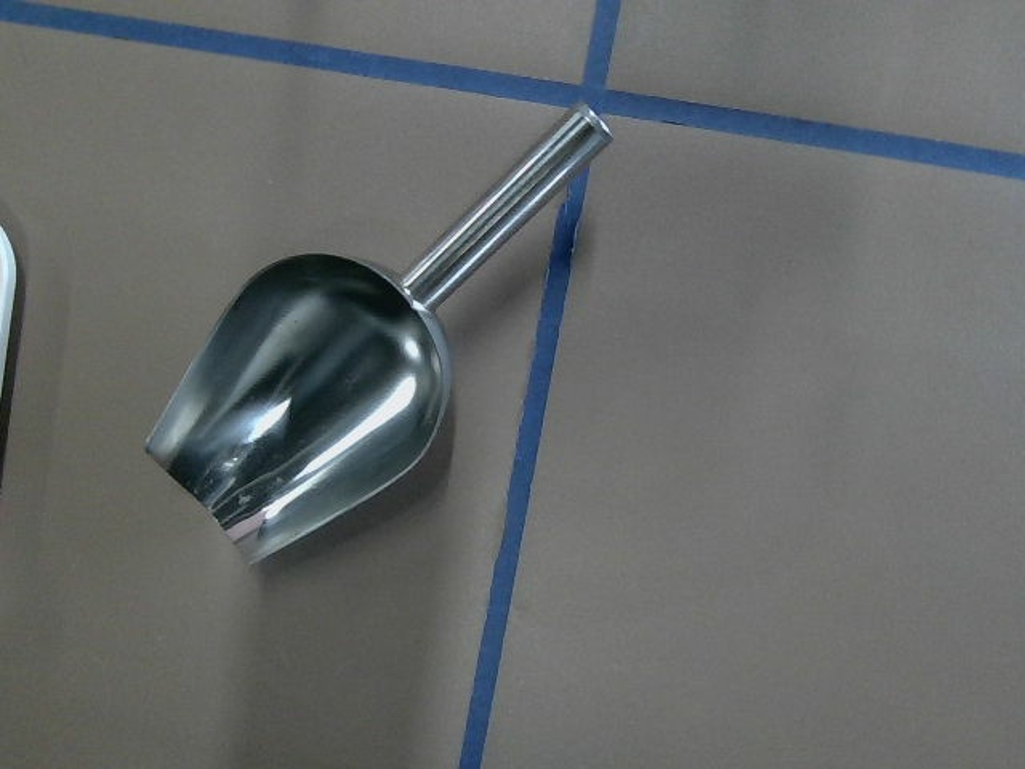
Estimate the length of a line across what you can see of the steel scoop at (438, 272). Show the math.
Actual size ≈ 21.6 cm
Endpoints: (197, 499), (601, 120)
Size in pixels = sqrt((601 - 197)^2 + (499 - 120)^2) = 554 px
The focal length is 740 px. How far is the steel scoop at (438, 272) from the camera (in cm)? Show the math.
Depth = focal length * actual size / size in pixels = 740 * 21.6 / 554 = 28.9 cm
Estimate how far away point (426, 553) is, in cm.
31.7
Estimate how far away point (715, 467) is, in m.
0.308
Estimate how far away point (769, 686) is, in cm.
31.4
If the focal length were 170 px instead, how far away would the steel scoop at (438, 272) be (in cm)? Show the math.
Depth = focal length * actual size / size in pixels = 170 * 21.6 / 554 = 6.6 cm
